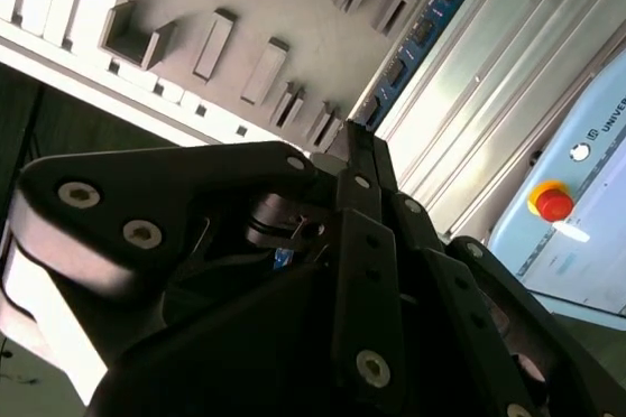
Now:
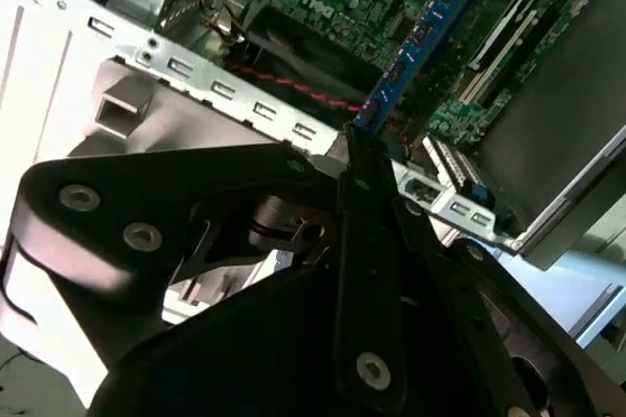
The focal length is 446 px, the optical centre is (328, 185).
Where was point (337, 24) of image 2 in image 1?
out of view
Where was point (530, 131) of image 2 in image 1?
out of view
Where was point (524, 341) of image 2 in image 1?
on the gripper
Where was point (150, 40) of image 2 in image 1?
out of view
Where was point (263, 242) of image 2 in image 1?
on the gripper
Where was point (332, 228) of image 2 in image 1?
on the gripper
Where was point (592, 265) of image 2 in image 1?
out of view
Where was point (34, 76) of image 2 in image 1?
out of view
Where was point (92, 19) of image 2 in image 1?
out of view
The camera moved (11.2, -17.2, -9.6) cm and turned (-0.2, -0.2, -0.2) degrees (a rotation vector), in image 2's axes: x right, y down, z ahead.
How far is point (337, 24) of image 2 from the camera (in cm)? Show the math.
Same point in image 1: out of view, so can't triangulate
Estimated depth ≈ 34.5 cm
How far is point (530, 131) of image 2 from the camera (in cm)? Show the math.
Same point in image 1: out of view, so can't triangulate
Estimated depth ≈ 34.4 cm
